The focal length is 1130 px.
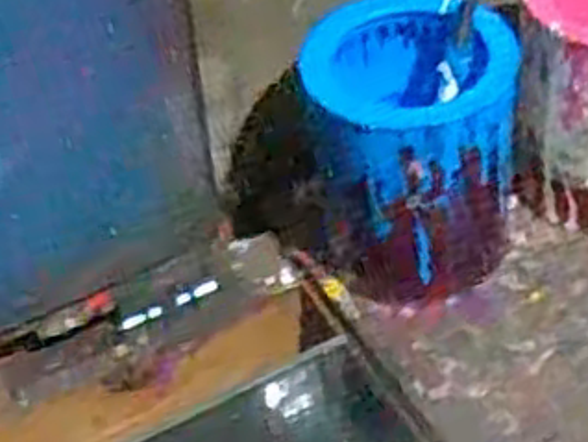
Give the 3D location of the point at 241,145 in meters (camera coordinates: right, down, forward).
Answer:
(-0.032, -0.046, 0.705)

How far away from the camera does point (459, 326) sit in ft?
2.080

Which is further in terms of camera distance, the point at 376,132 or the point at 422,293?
the point at 422,293

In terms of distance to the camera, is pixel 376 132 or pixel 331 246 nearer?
pixel 376 132

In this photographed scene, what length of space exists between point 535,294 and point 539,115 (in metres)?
0.102

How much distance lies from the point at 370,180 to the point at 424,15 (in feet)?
0.309

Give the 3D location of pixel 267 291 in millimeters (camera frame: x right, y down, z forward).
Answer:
(-16, 43, 690)

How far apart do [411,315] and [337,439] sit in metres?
0.087

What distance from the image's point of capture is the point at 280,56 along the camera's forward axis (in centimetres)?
68.5

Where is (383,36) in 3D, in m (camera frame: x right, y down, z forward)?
(0.048, -0.097, 0.609)

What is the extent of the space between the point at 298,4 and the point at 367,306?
7.13 inches

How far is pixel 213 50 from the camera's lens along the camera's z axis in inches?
26.30

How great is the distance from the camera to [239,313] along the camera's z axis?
686 millimetres

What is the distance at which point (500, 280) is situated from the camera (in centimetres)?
65.5

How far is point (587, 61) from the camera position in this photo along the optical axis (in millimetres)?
588

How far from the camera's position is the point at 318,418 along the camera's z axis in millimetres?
620

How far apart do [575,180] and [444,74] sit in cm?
10.1

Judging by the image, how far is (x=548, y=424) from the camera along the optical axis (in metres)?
0.577

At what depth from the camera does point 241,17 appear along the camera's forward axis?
2.177ft

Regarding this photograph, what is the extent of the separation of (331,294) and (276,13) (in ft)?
0.548
